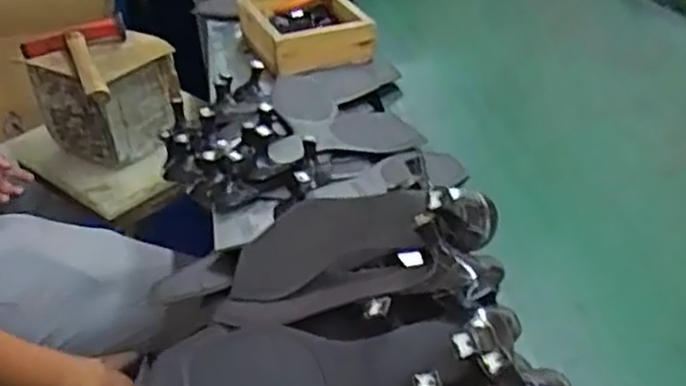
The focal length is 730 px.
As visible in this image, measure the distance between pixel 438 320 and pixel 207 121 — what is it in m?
0.474

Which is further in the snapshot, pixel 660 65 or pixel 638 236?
pixel 660 65

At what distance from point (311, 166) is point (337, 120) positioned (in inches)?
4.75

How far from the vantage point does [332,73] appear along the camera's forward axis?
1010 millimetres

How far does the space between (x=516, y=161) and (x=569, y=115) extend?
0.121 metres

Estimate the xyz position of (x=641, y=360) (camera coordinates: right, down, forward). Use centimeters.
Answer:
(24.7, 14.0, 60.5)

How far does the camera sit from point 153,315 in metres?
0.919

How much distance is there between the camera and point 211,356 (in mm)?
548

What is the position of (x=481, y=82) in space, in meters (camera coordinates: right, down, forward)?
(0.186, -0.149, 1.011)

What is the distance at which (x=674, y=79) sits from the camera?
3.390 feet

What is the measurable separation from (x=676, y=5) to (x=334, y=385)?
1.036 m

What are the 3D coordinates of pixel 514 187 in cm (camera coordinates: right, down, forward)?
(20.0, -0.5, 86.6)

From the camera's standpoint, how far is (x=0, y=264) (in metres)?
0.874

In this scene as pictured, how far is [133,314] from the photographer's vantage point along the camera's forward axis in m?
0.909

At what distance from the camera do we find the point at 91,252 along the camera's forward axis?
95.9 centimetres

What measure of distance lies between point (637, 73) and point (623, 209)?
31.9 cm

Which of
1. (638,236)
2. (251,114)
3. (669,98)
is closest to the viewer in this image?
(638,236)

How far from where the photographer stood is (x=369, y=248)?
1.797 ft

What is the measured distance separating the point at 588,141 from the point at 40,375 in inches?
28.24

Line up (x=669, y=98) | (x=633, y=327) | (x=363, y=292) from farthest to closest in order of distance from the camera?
1. (x=669, y=98)
2. (x=633, y=327)
3. (x=363, y=292)

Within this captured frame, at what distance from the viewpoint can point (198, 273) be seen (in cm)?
68.5

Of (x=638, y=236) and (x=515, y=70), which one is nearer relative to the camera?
(x=638, y=236)

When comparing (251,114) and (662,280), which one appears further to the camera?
(251,114)
